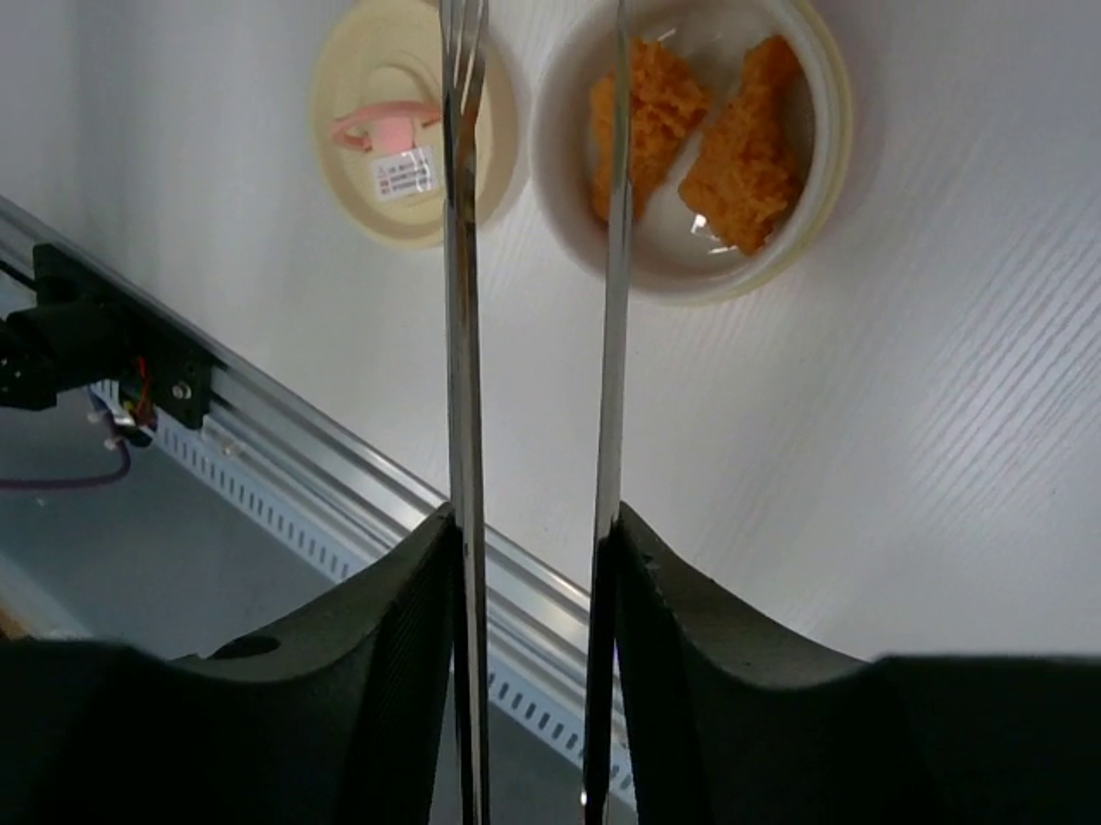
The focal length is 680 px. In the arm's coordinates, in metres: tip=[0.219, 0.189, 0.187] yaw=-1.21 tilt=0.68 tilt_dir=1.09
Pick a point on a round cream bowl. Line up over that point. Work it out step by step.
Round cream bowl: at (697, 284)
Spot straight below the gripper: (732, 332)
Error right in the image ≈ -0.004 m
Error up in the image ≈ 0.028 m
Image right, in the arm's axes = (cos(yaw), sin(yaw)) = (cos(-1.21), sin(-1.21)) = (0.353, -0.936)
Image up, in the arm's axes = (-sin(yaw), cos(yaw)) = (0.936, 0.353)
Move = error right × image right + error up × image up = -0.004 × (0.353, -0.936) + 0.028 × (0.936, 0.353) = (0.025, 0.014) m
New position = tip + move = (0.219, 0.189) + (0.025, 0.014) = (0.244, 0.203) m
Length of the move = √(0.025² + 0.014²) = 0.029 m
Lined up to begin with (within 0.02 m)? 0.029 ≥ 0.02, so no
